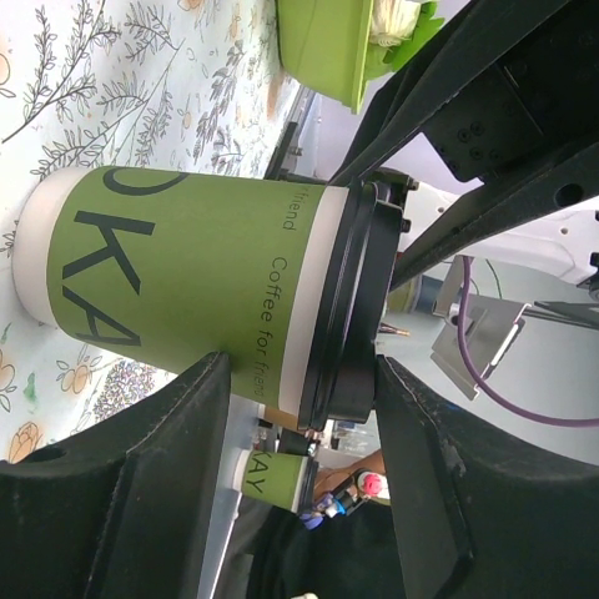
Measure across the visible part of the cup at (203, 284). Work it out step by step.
True size ≈ 11.8 cm
Opposite edges: (14, 254), (379, 313)
Size in the image = sqrt((379 - 14)^2 + (313 - 254)^2) = 370 px
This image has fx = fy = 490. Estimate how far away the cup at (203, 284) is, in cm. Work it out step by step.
Distance from the camera = focal length * true size / size in the image = 490 * 11.8 / 370 = 15.6 cm
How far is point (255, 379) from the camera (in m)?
0.15
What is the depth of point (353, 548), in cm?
103.3
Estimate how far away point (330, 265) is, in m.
0.14
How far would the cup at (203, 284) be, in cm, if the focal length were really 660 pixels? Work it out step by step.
Distance from the camera = focal length * true size / size in the image = 660 * 11.8 / 370 = 21.0 cm
